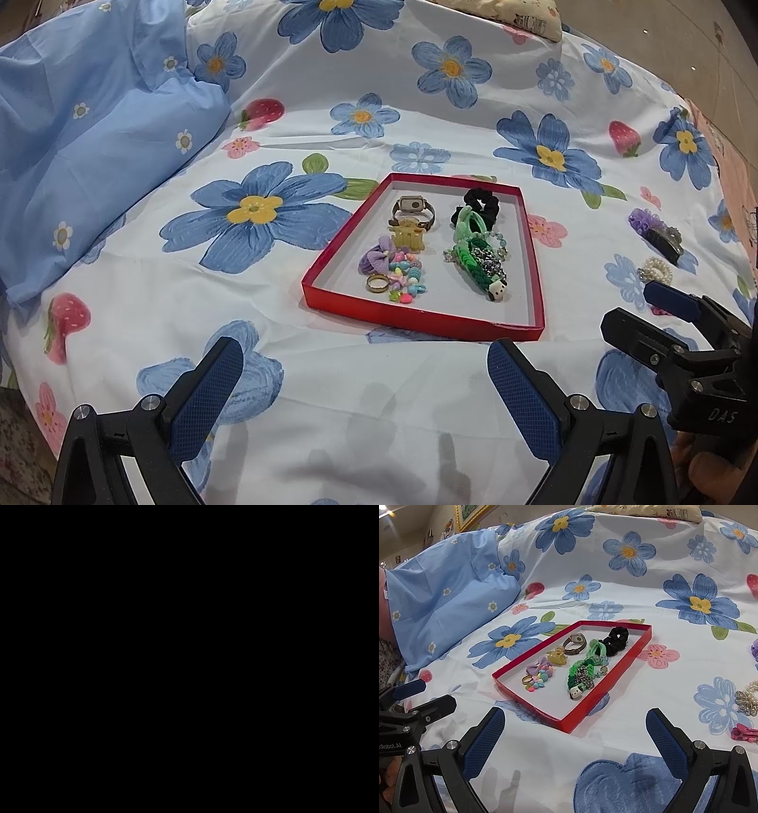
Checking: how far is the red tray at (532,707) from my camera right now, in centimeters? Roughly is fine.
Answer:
Around 21 cm.
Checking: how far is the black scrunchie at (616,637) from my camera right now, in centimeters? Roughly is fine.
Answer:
Around 35 cm.
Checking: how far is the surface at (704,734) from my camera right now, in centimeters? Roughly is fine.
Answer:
Around 13 cm.
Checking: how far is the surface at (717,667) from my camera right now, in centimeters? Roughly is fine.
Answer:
Around 21 cm.
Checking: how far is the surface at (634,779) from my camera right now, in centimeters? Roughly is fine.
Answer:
Around 11 cm.
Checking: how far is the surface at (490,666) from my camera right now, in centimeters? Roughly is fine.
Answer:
Around 38 cm.
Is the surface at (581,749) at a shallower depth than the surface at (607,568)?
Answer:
Yes.
